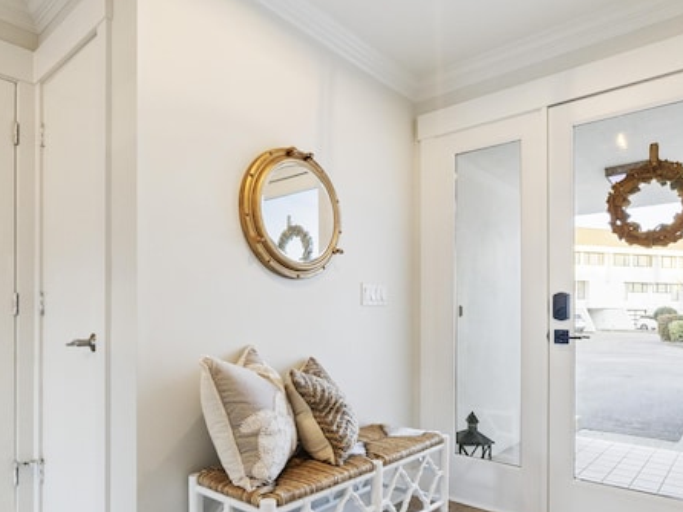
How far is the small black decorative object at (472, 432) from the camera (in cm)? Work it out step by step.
Edges: (471, 411), (471, 456)
Real size ≈ 24.9 cm
Size in the image = 456 - 411 = 45 px
Focal length ≈ 500 px
Distance = focal length · real size / size in the image = 500 · 24.9 / 45 = 276.7 cm
